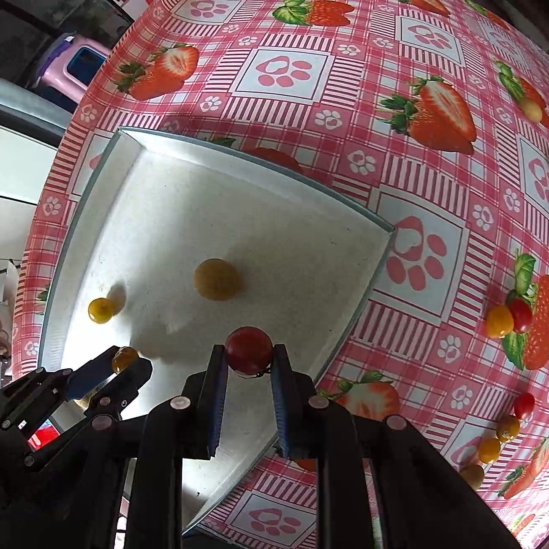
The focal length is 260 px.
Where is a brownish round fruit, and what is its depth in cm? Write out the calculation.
Pixel: (217, 281)
Edge pixels: (193, 279), (241, 279)
Size in pixels = 241 - 193 = 48 px
Physical size ≈ 2.8 cm
Depth = focal length × physical size / size in pixels = 260 × 2.8 / 48 = 15.2 cm
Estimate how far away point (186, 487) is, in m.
0.18
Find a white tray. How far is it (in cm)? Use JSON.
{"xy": [165, 202], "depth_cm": 18.0}
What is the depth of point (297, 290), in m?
0.15
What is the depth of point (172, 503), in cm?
4.0
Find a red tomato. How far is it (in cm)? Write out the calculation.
Pixel: (248, 346)
Edge pixels: (248, 326), (248, 375)
Size in pixels = 375 - 326 = 49 px
Physical size ≈ 2.2 cm
Depth = focal length × physical size / size in pixels = 260 × 2.2 / 49 = 11.7 cm
